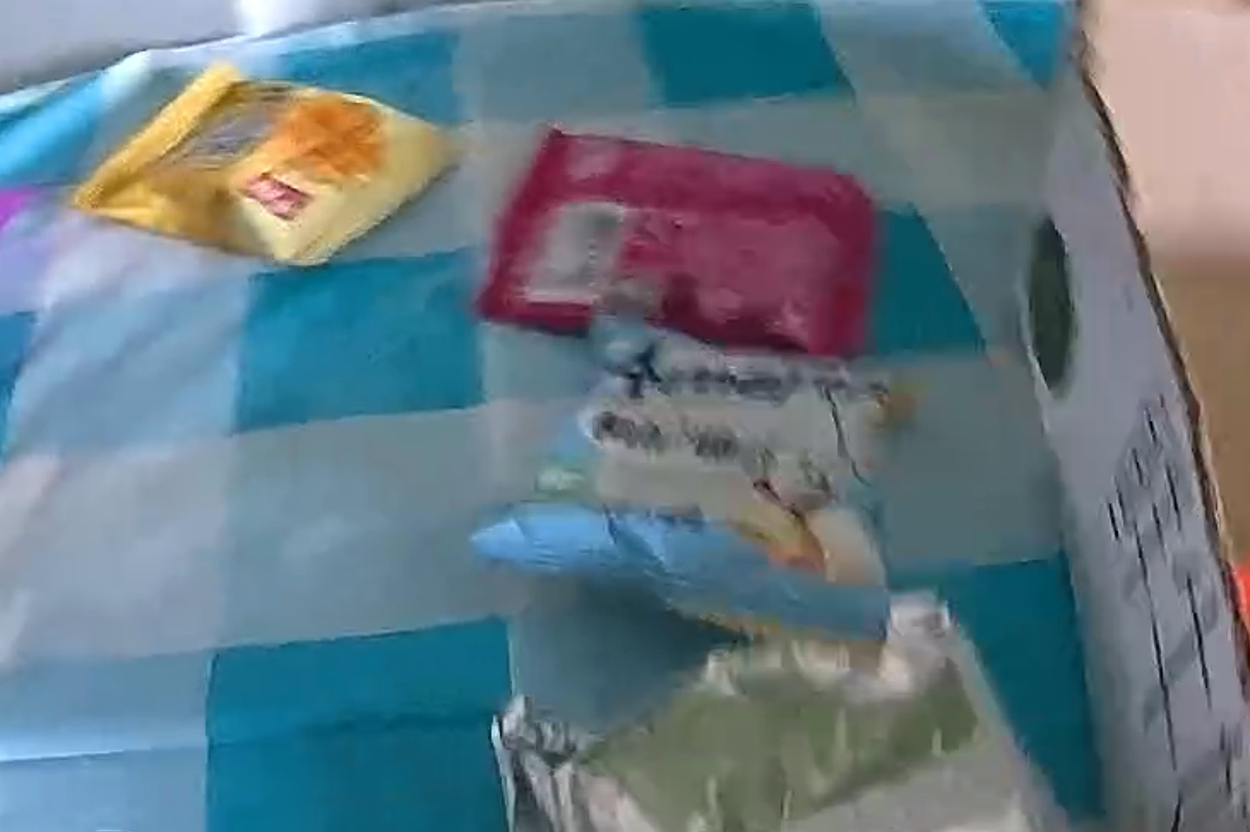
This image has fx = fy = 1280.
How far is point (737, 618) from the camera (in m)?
0.20
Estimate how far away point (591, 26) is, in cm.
37.1
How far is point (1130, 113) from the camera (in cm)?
22.7
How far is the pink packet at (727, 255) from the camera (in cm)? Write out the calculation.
Real span: about 9.0 cm
Edges: (497, 220), (871, 277)
Span in the image = sqrt((871 - 497)^2 + (277 - 220)^2) = 378 px
Depth = focal length * real span / span in the image = 1280 * 9.0 / 378 = 30.5 cm
